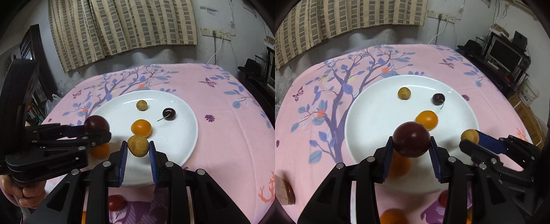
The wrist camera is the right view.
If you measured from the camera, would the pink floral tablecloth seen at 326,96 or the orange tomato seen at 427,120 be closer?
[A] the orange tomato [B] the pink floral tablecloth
[A] the orange tomato
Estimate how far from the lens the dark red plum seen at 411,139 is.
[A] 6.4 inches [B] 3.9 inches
[B] 3.9 inches
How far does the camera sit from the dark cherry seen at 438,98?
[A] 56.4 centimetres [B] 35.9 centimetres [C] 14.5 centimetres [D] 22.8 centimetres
[D] 22.8 centimetres
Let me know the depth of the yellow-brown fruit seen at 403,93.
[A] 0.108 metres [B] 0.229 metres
[B] 0.229 metres
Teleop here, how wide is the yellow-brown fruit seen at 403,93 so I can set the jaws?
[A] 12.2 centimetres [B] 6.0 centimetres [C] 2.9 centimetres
[C] 2.9 centimetres
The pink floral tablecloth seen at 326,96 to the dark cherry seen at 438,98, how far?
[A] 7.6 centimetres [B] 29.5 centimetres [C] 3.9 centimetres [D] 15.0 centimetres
[B] 29.5 centimetres
